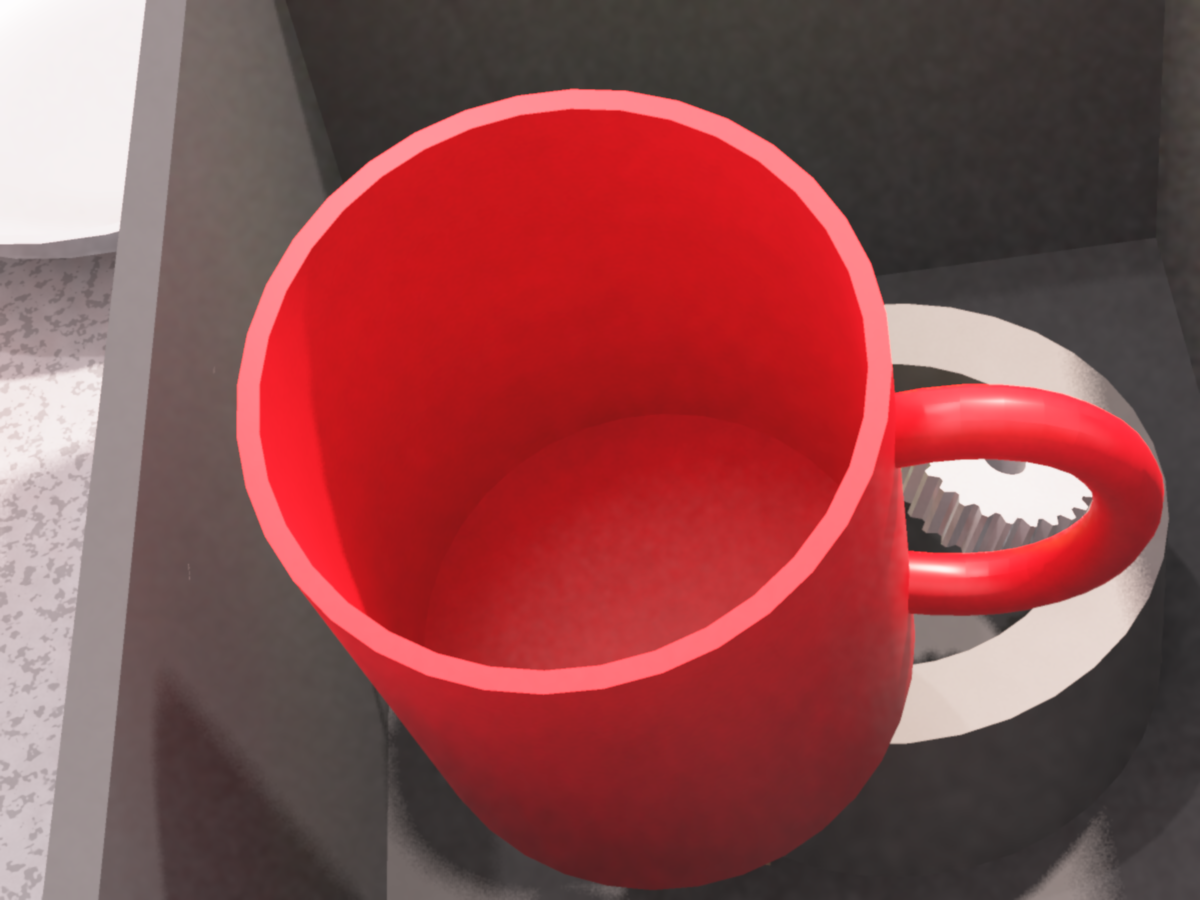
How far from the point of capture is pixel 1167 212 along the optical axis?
1.825ft

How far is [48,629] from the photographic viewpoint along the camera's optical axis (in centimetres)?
55.4

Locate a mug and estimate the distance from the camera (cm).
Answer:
(628, 476), 41.8 cm

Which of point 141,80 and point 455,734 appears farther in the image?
point 141,80

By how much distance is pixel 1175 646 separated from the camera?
0.503 m

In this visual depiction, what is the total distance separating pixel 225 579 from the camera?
0.392 meters

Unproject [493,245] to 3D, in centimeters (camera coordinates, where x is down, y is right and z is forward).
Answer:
(-3.0, -1.6, 35.8)

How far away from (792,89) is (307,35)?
107 mm

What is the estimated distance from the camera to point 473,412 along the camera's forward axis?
1.301 ft

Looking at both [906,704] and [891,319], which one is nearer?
[906,704]

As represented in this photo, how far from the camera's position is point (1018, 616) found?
1.686 ft

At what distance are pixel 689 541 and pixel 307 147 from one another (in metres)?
0.151

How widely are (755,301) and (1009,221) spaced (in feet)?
0.719

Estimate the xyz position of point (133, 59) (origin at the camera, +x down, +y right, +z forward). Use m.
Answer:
(-0.109, -0.130, 0.676)

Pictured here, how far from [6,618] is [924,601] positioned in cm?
26.1

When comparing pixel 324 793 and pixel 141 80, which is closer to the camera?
pixel 141 80

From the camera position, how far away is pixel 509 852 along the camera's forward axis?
0.495 m

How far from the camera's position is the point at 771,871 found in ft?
1.585
